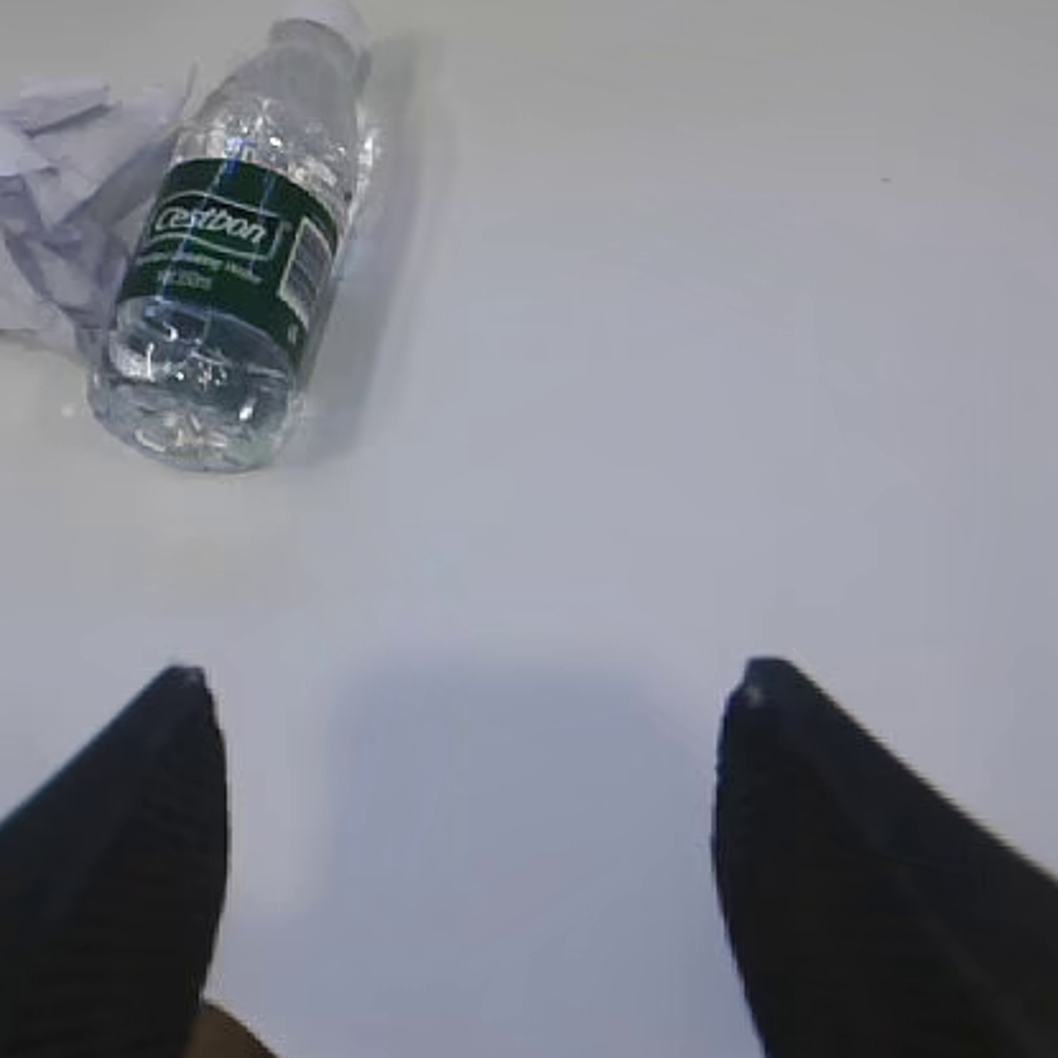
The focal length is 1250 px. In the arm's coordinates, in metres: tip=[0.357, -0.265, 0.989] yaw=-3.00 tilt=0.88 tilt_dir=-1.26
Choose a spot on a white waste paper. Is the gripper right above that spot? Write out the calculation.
White waste paper: pixel (1, 230)
Where the gripper would land: (620, 896)
Gap right in the picture ≈ -0.173 m
Gap up in the picture ≈ 0.192 m
Picture right, in the arm's axes = (cos(yaw), sin(yaw)) = (cos(-3.00), sin(-3.00)) = (-0.990, -0.141)
Picture up, in the arm's axes = (-sin(yaw), cos(yaw)) = (0.141, -0.990)
Move = gap right · picture right + gap up · picture up = -0.173 · (-0.990, -0.141) + 0.192 · (0.141, -0.990) = (0.198, -0.166) m
New position = tip + move = (0.357, -0.265) + (0.198, -0.166) = (0.555, -0.431) m
Distance to move = √(0.198² + (-0.166)²) = 0.258 m
Lined up (within 0.02 m)? 0.258 ≥ 0.02, so no
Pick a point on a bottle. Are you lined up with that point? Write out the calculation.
Bottle: pixel (228, 281)
Where the gripper would land: (620, 896)
Gap right in the picture ≈ -0.101 m
Gap up in the picture ≈ 0.170 m
Picture right, in the arm's axes = (cos(yaw), sin(yaw)) = (cos(-3.00), sin(-3.00)) = (-0.990, -0.141)
Picture up, in the arm's axes = (-sin(yaw), cos(yaw)) = (0.141, -0.990)
Move = gap right · picture right + gap up · picture up = -0.101 · (-0.990, -0.141) + 0.170 · (0.141, -0.990) = (0.124, -0.154) m
New position = tip + move = (0.357, -0.265) + (0.124, -0.154) = (0.481, -0.419) m
Distance to move = √(0.124² + (-0.154)²) = 0.198 m
Lined up (within 0.02 m)? 0.198 ≥ 0.02, so no
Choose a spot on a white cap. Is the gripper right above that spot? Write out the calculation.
White cap: pixel (330, 11)
Where the gripper would land: (620, 896)
Gap right in the picture ≈ -0.082 m
Gap up in the picture ≈ 0.295 m
Picture right, in the arm's axes = (cos(yaw), sin(yaw)) = (cos(-3.00), sin(-3.00)) = (-0.990, -0.141)
Picture up, in the arm's axes = (-sin(yaw), cos(yaw)) = (0.141, -0.990)
Move = gap right · picture right + gap up · picture up = -0.082 · (-0.990, -0.141) + 0.295 · (0.141, -0.990) = (0.123, -0.280) m
New position = tip + move = (0.357, -0.265) + (0.123, -0.280) = (0.480, -0.545) m
Distance to move = √(0.123² + (-0.280)²) = 0.306 m
Lined up (within 0.02 m)? 0.306 ≥ 0.02, so no
